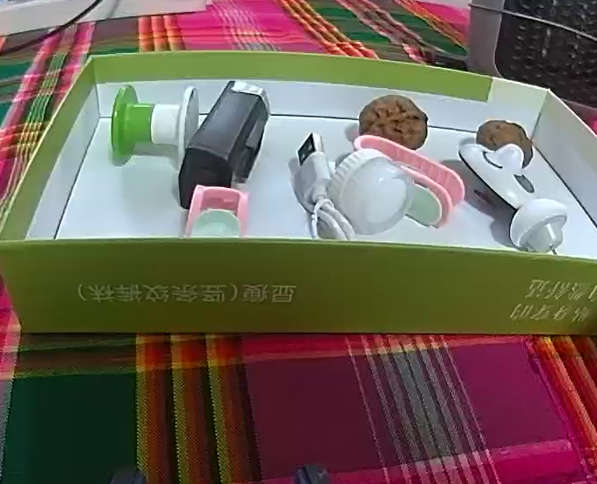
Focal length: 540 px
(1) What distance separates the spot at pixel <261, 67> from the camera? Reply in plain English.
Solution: The camera sees the spot at pixel <261, 67> at a depth of 25.3 cm.
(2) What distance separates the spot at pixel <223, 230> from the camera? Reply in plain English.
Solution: The camera sees the spot at pixel <223, 230> at a depth of 15.6 cm.
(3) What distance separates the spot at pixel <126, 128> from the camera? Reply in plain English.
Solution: The camera sees the spot at pixel <126, 128> at a depth of 21.4 cm.
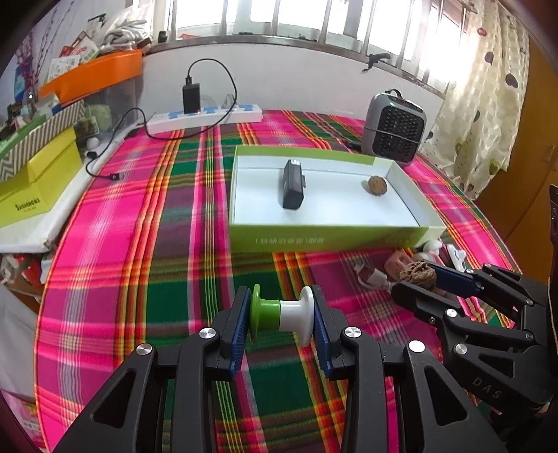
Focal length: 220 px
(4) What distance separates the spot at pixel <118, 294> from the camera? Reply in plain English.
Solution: The camera sees the spot at pixel <118, 294> at a depth of 14.3 cm.
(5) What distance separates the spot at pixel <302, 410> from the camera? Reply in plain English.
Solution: The camera sees the spot at pixel <302, 410> at a depth of 10.8 cm.
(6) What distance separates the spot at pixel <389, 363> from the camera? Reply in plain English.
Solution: The camera sees the spot at pixel <389, 363> at a depth of 6.2 cm.
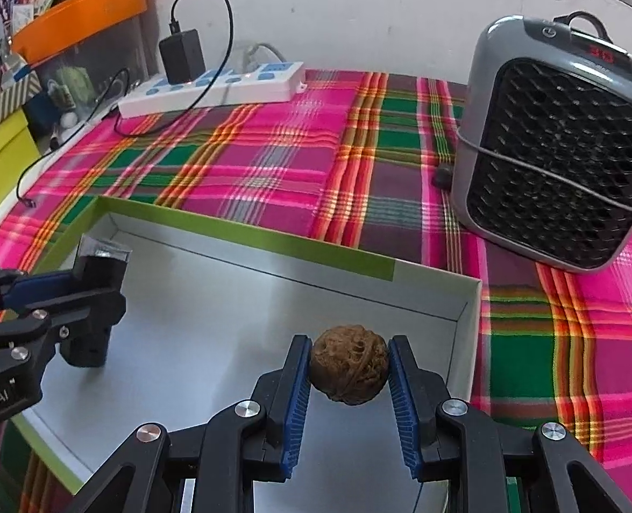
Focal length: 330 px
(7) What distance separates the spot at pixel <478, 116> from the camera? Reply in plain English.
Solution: The camera sees the spot at pixel <478, 116> at a depth of 13.5 cm.
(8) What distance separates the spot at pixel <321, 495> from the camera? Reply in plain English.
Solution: The camera sees the spot at pixel <321, 495> at a depth of 10.6 cm.
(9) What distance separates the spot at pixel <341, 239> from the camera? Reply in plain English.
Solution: The camera sees the spot at pixel <341, 239> at a depth of 19.3 cm.
